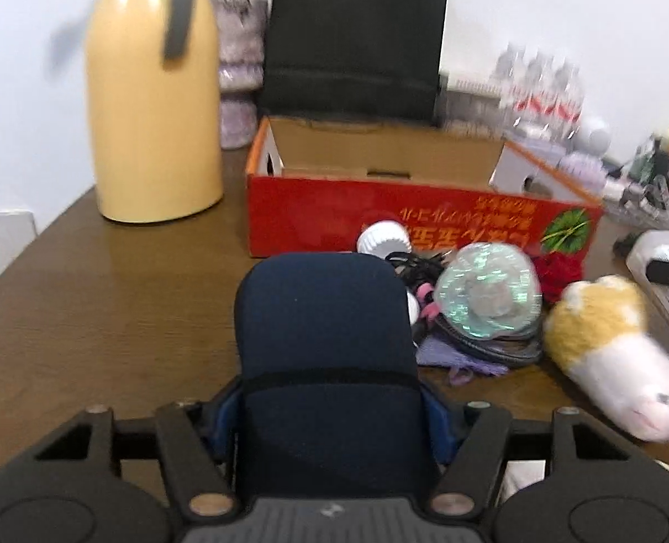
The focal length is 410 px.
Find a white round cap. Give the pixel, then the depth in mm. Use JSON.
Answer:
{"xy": [382, 237], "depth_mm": 301}

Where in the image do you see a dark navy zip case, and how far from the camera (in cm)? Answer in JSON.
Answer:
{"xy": [325, 363], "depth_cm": 12.4}

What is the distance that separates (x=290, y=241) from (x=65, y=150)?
26.10 inches

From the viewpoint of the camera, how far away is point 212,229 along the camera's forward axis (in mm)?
370

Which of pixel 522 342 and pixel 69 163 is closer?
pixel 522 342

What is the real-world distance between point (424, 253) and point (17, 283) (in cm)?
35.0

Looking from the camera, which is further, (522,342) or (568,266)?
(568,266)

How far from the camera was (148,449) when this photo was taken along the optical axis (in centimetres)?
9.0

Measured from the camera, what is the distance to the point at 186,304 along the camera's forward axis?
0.897ft

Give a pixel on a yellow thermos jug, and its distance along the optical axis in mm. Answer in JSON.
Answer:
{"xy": [151, 99], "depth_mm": 311}

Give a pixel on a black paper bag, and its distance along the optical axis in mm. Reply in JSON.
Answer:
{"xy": [360, 38], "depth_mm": 525}

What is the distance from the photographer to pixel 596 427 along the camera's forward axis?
78 mm

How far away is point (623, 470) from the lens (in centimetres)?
5.7

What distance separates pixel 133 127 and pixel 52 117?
53.2 centimetres

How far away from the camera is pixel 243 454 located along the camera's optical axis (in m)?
0.111

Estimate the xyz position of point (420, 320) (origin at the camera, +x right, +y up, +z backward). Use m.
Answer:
(0.055, -0.031, -0.258)

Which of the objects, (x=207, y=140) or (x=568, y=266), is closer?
(x=568, y=266)

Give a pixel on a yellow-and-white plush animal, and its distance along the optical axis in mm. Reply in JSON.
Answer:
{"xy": [614, 352], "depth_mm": 197}

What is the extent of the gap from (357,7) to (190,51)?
30.8cm

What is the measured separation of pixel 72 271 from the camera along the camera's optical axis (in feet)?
0.972

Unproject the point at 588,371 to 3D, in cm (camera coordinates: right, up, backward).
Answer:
(15.4, -5.9, -20.9)

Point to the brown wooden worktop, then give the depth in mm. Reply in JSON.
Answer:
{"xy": [112, 308], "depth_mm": 262}

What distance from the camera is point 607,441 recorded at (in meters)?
0.072
